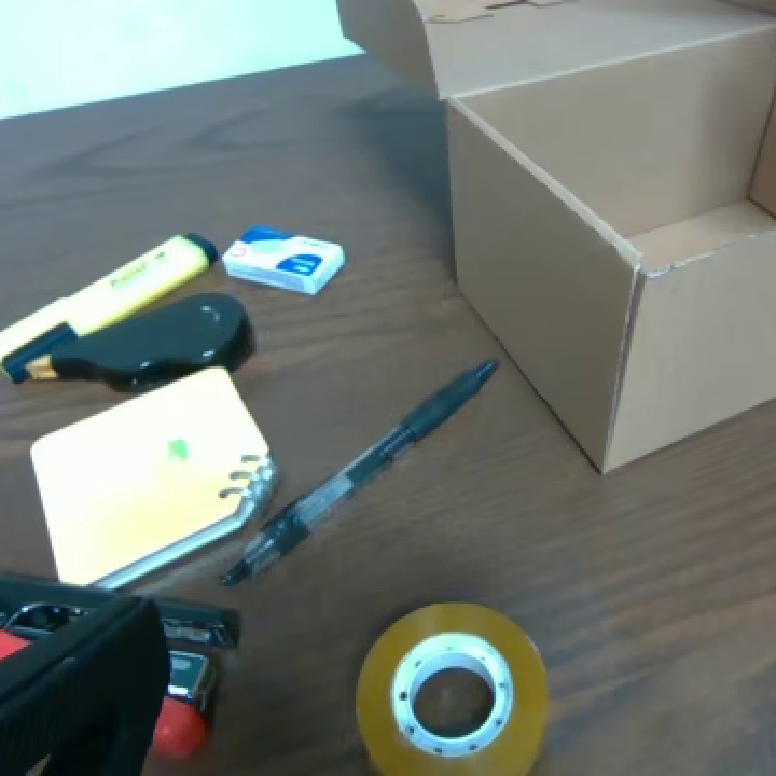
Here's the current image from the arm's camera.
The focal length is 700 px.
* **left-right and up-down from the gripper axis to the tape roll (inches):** left: 0.3 and down: 3.5
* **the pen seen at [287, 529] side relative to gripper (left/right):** left
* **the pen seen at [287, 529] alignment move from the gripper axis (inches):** left: 2.8 and down: 3.3
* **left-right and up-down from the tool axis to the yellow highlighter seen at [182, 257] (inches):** left: 6.1 and down: 1.0
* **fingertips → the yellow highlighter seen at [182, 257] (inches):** 12.7
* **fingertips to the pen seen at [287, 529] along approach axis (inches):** 5.3
